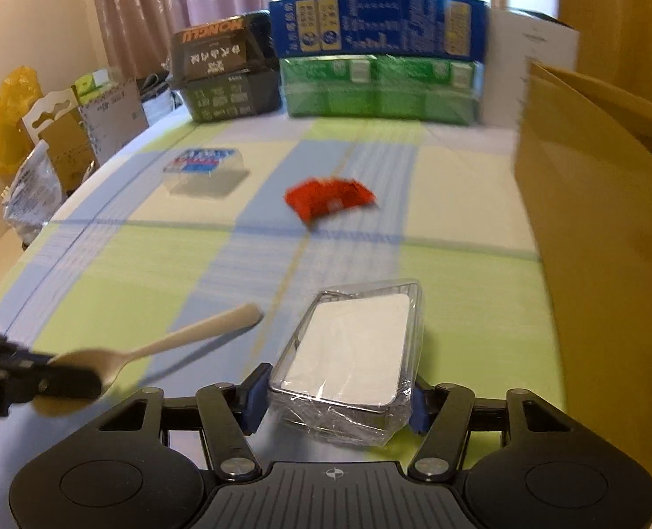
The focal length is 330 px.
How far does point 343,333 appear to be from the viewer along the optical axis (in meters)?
0.131

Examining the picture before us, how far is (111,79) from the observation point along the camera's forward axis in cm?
99.7

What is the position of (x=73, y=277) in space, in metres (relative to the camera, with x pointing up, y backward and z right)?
(-0.007, -0.258, -0.251)

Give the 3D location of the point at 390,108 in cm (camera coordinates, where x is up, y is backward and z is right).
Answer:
(20.8, -39.9, 8.4)

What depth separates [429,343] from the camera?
0.582ft

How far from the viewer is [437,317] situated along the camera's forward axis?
19.0 centimetres

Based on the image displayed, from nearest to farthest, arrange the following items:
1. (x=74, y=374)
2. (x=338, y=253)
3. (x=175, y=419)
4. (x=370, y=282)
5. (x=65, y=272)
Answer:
(x=175, y=419) < (x=74, y=374) < (x=370, y=282) < (x=338, y=253) < (x=65, y=272)

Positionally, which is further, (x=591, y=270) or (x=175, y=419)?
(x=591, y=270)

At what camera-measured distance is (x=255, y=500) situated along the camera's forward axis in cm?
4.5

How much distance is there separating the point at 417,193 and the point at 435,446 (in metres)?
0.253

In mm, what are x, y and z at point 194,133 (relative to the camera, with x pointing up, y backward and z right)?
(211, -467, -208)

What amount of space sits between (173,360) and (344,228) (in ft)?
0.515

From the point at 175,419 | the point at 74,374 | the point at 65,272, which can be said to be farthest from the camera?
the point at 65,272

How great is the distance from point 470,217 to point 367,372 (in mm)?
192

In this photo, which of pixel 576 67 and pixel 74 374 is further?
pixel 576 67

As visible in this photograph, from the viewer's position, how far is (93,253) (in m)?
0.281

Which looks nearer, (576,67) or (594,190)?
(594,190)

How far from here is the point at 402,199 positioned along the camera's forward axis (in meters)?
0.278

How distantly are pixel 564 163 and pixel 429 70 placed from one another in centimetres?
25.4

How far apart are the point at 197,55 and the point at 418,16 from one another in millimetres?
312

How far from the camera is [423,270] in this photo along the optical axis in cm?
21.9

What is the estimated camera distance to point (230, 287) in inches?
8.90

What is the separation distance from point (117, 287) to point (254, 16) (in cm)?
40.9
